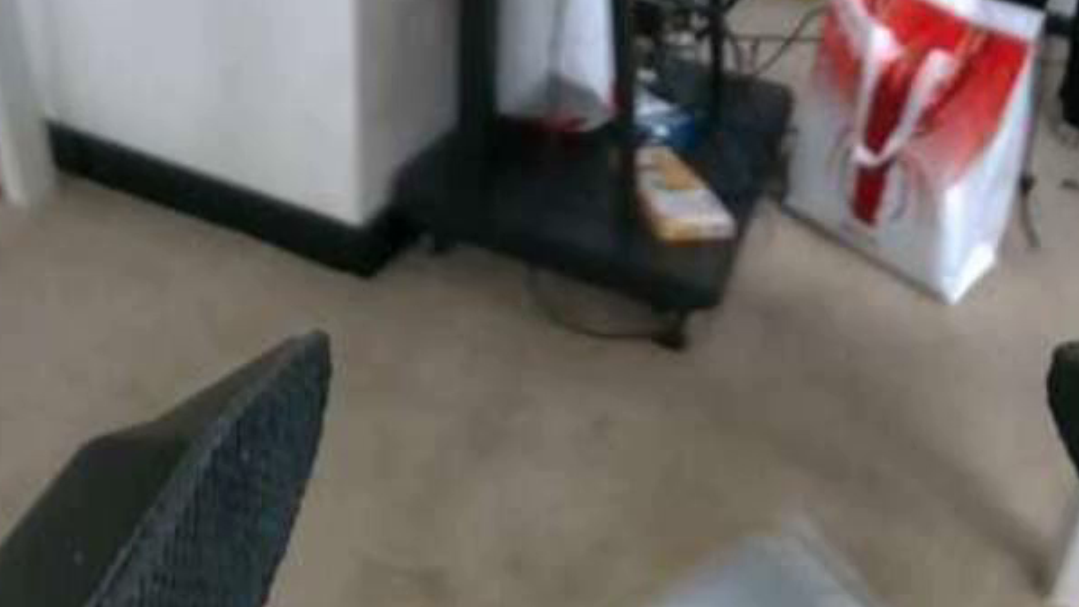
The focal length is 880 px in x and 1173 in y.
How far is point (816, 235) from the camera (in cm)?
128.8
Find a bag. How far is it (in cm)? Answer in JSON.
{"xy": [912, 118], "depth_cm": 114.2}
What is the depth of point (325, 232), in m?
1.020
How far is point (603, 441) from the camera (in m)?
0.875
